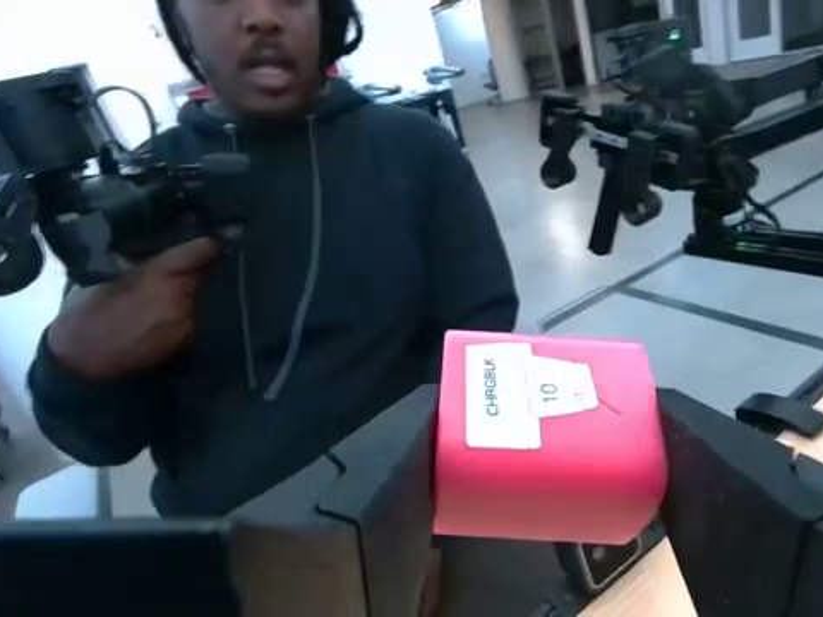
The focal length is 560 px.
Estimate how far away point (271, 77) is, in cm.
52.6
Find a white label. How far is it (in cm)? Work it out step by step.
Position in the image: (501, 420)
Edges: (467, 396), (528, 396)
Apparent span = 528 − 467 = 61 px
Actual span ≈ 1.1 cm
Distance = focal length × actual span ÷ apparent span = 560 × 1.1 ÷ 61 = 10.1 cm
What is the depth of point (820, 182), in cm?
299.3
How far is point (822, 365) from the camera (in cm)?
47.9
